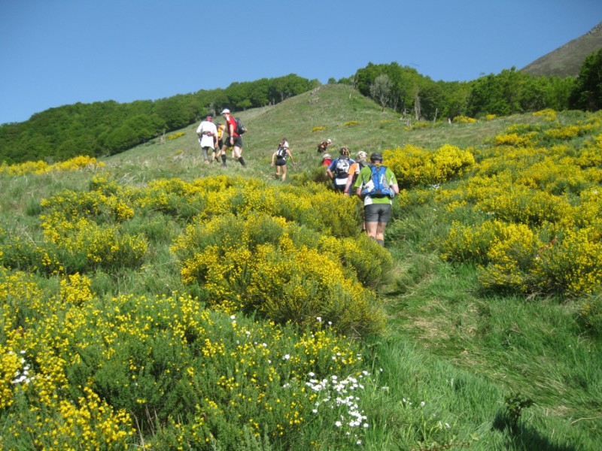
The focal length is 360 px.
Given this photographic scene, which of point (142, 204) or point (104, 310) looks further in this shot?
point (142, 204)

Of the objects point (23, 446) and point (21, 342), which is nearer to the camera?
point (23, 446)

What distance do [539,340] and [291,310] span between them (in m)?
2.50

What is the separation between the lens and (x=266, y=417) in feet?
7.45

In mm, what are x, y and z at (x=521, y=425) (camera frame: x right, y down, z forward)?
(1574, 1434, 2596)

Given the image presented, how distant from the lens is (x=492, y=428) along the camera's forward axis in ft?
8.52

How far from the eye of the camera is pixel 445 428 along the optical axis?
253cm

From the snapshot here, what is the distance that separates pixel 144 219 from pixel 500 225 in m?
5.95

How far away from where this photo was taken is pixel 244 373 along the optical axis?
2602 millimetres

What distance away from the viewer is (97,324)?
2875 millimetres

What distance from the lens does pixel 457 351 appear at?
3816mm

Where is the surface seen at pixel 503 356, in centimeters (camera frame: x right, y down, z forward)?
(201, 131, 362)

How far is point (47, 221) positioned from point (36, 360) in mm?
4188

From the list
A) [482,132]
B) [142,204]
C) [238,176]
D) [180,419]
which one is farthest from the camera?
[482,132]

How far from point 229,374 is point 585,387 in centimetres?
292

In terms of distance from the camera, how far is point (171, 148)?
60094 mm

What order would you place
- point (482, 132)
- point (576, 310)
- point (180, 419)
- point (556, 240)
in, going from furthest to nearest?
point (482, 132), point (556, 240), point (576, 310), point (180, 419)

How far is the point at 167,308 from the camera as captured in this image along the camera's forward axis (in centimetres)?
316

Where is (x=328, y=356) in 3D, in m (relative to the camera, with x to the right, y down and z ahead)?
(0.22, 1.06, 2.94)

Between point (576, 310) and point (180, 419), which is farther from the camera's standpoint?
point (576, 310)

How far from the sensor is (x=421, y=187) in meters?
10.4

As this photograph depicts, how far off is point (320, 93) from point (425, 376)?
2615 inches

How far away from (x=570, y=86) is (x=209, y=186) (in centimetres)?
6369
